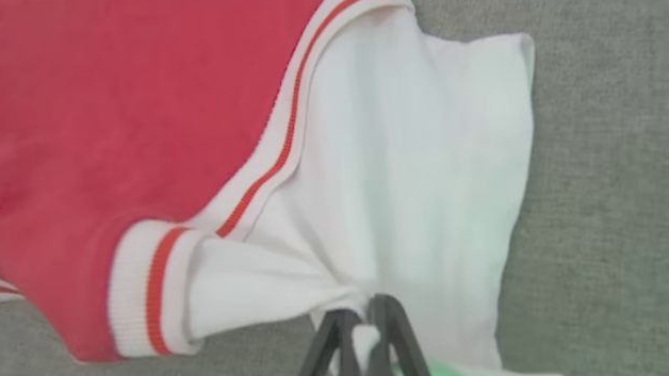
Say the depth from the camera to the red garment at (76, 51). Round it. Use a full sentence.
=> Looking through the camera, the red garment at (76, 51) is about 0.23 m away.
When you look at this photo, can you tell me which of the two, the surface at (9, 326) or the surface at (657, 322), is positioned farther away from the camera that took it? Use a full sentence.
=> Checking the surface at (9, 326) against the surface at (657, 322), the farther from the camera turns out to be the surface at (9, 326).
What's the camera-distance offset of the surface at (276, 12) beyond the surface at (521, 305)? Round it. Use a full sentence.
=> From the viewpoint, the surface at (276, 12) is farther than the surface at (521, 305) by approximately 0.05 m.
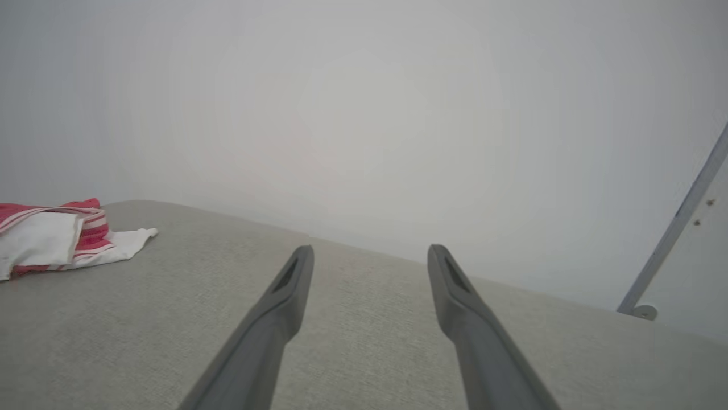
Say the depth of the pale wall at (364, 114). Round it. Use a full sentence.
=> Looking through the camera, the pale wall at (364, 114) is about 0.48 m away.
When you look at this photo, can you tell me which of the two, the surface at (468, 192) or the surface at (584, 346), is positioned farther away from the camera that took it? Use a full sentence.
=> Checking the surface at (468, 192) against the surface at (584, 346), the farther from the camera turns out to be the surface at (468, 192).
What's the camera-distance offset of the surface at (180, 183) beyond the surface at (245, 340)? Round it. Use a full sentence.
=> From the viewpoint, the surface at (180, 183) is farther than the surface at (245, 340) by approximately 0.60 m.
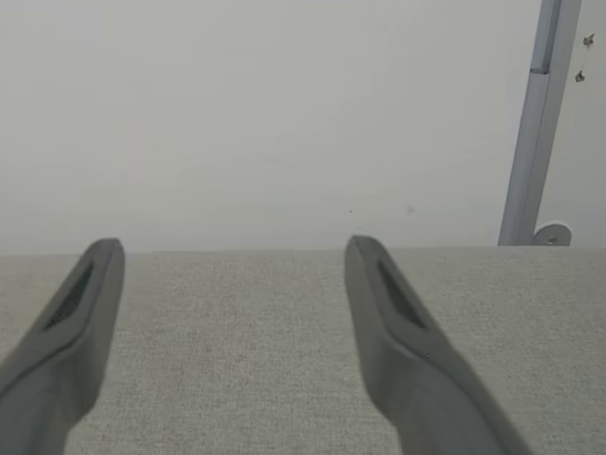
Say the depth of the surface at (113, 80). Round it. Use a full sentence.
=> Looking through the camera, the surface at (113, 80) is about 0.50 m away.
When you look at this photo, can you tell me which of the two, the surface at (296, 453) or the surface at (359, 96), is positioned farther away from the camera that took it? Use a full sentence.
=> Checking the surface at (296, 453) against the surface at (359, 96), the farther from the camera turns out to be the surface at (359, 96).
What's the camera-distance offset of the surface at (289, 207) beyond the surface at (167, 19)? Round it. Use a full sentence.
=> From the viewpoint, the surface at (289, 207) is farther than the surface at (167, 19) by approximately 0.11 m.
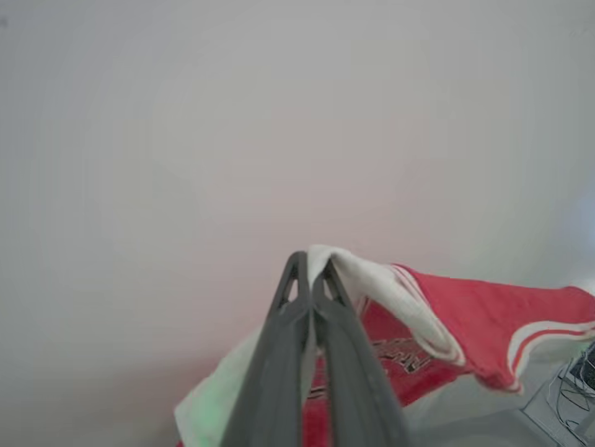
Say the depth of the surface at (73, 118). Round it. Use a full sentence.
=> Looking through the camera, the surface at (73, 118) is about 0.20 m away.
